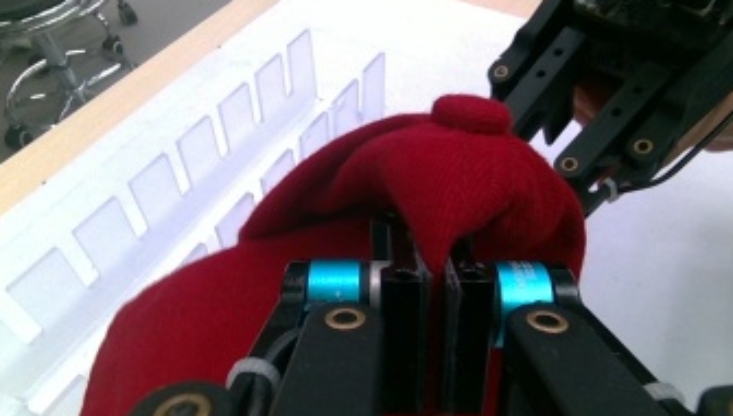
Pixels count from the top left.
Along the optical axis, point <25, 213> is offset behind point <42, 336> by 3 in.
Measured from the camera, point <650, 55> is 6 in away.
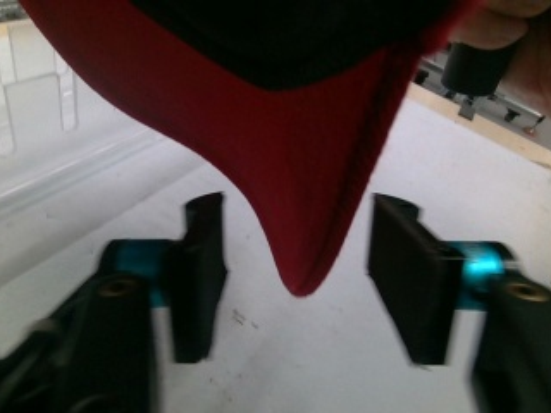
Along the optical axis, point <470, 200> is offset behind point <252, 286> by 5 in.
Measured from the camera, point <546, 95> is 6 in away.
